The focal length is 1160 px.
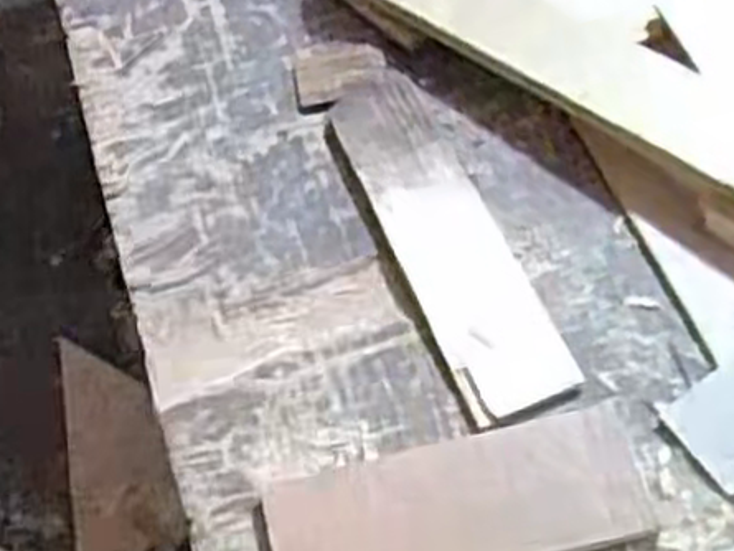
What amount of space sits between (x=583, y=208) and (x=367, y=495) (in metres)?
0.160

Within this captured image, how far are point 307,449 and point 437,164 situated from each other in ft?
0.471

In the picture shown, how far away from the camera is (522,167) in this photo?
52.8 cm

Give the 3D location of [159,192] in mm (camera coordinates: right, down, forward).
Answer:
(-98, -39, 536)

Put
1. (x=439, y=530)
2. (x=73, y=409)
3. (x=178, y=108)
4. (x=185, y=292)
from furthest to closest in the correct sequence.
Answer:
(x=73, y=409), (x=178, y=108), (x=185, y=292), (x=439, y=530)

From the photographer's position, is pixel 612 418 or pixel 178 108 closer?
pixel 612 418

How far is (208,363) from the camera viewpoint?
1.610 ft

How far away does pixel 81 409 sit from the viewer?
1.408 metres

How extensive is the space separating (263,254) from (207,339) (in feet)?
0.154

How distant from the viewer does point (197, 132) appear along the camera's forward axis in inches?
21.76

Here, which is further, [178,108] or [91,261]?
[91,261]

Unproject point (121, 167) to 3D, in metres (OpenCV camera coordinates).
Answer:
(-0.118, -0.051, 0.545)

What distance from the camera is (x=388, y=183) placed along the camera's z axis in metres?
0.521

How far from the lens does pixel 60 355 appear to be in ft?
4.766

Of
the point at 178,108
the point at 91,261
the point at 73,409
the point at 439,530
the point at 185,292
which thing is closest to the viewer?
the point at 439,530

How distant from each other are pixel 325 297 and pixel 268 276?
29 millimetres

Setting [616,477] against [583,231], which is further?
[583,231]

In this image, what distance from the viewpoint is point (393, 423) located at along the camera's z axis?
18.64 inches

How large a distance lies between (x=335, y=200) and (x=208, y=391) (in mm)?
106

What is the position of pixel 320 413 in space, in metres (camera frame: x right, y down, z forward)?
(-0.019, 0.055, 0.478)

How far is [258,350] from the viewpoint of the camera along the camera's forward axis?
0.493 m

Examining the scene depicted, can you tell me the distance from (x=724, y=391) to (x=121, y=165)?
0.283m

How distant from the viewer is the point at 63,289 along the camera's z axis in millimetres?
1589
